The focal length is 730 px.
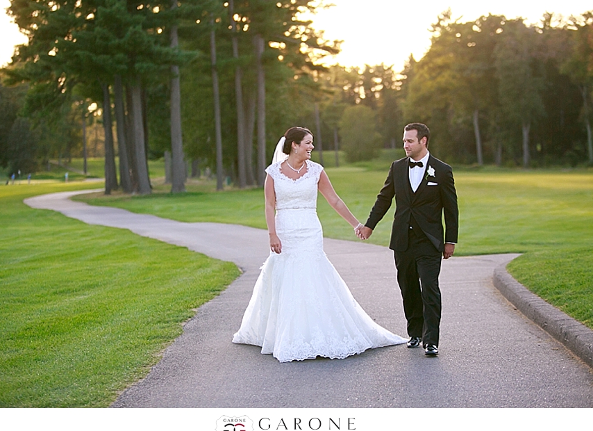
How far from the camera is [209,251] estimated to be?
15906mm

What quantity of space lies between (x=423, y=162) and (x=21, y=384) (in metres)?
4.01

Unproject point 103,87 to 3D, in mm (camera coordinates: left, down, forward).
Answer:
(11913, -7892, 45069)

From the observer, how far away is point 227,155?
54912mm

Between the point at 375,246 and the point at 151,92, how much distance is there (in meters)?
39.6

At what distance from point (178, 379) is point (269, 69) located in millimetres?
44640

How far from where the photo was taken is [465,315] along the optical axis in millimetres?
8498

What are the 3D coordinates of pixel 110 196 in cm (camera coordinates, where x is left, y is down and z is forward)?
(1118, -115, 4400)

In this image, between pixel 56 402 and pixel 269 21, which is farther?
pixel 269 21

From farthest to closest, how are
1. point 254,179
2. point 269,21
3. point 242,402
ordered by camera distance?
1. point 254,179
2. point 269,21
3. point 242,402

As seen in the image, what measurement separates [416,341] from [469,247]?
9019 mm

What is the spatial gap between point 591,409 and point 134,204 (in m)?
33.5

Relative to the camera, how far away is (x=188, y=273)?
12436 mm

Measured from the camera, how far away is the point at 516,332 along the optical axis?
297 inches

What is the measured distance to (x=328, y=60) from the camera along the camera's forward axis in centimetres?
5969

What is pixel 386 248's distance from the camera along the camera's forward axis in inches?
626

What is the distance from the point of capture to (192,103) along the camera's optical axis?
5284 centimetres

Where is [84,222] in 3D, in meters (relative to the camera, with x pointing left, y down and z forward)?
(7.61, 0.24, 26.23)

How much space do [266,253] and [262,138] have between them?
35.6 m

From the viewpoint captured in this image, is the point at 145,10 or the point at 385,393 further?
the point at 145,10

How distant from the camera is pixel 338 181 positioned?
59.4 metres

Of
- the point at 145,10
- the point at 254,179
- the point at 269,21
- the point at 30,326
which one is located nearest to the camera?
the point at 30,326

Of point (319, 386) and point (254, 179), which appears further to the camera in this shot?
point (254, 179)
